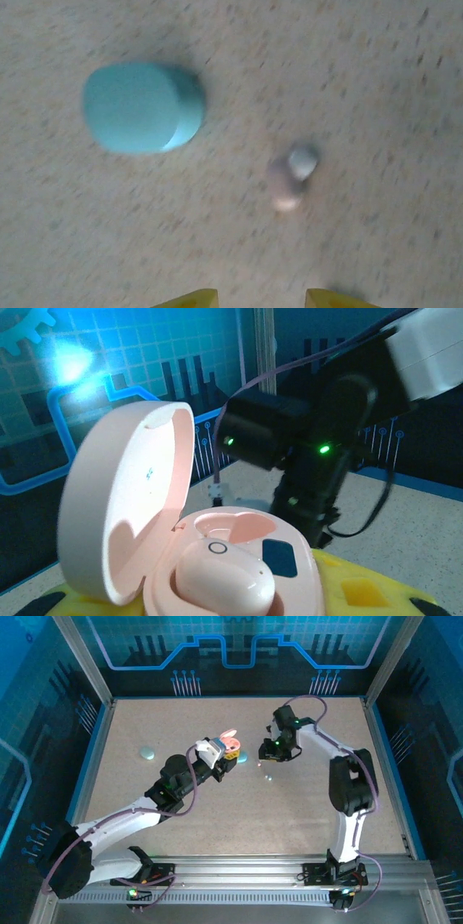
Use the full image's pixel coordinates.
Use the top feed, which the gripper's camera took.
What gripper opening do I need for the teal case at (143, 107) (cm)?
~4.0 centimetres
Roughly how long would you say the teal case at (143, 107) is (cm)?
~6.0 centimetres
